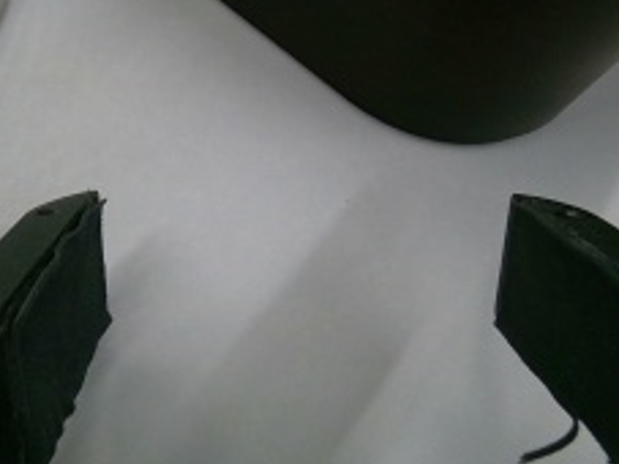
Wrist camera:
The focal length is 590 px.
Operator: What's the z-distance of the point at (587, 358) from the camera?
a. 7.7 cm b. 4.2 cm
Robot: a. 7.7 cm
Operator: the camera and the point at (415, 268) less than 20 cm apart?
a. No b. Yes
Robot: b. Yes
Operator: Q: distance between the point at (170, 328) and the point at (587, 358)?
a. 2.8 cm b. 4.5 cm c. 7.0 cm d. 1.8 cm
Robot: c. 7.0 cm
